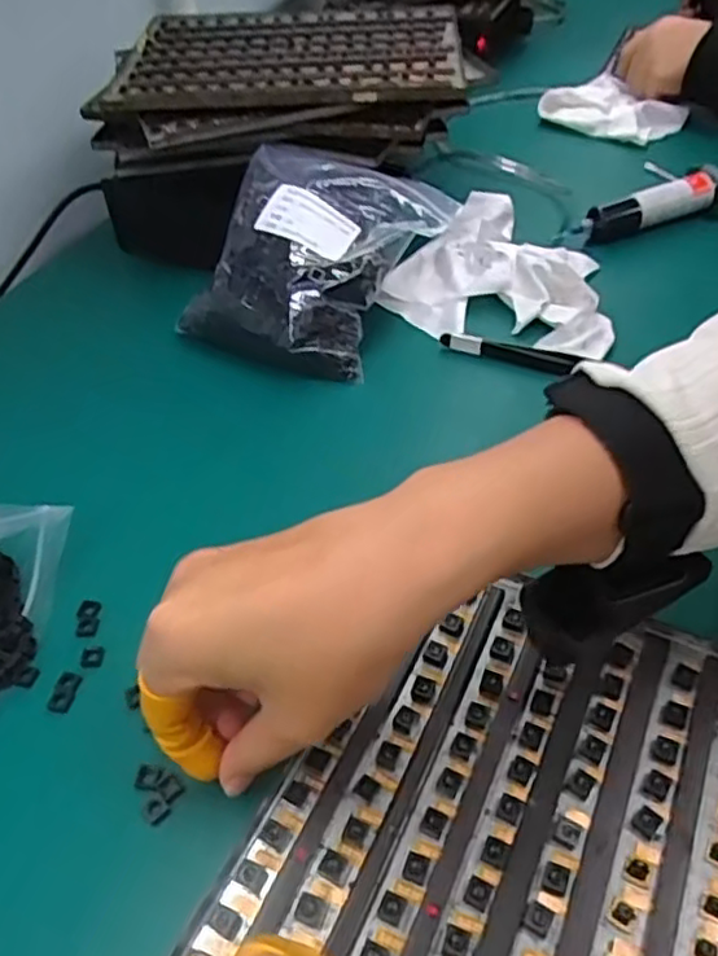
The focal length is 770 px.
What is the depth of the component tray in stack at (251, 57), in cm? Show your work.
Edge pixels: (82, 107), (466, 84)
Physical span ≈ 28.8 cm
Span in pixels = √((466 - 82)² + (107 - 84)²) = 385 px
Depth = focal length · physical span / span in pixels = 770 · 28.8 / 385 = 57.6 cm
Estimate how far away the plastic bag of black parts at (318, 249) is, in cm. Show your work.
Edge pixels: (365, 166), (274, 365)
Physical span ≈ 14.2 cm
Span in pixels = √((365 - 274)² + (365 - 166)²) = 219 px
Depth = focal length · physical span / span in pixels = 770 · 14.2 / 219 = 49.9 cm
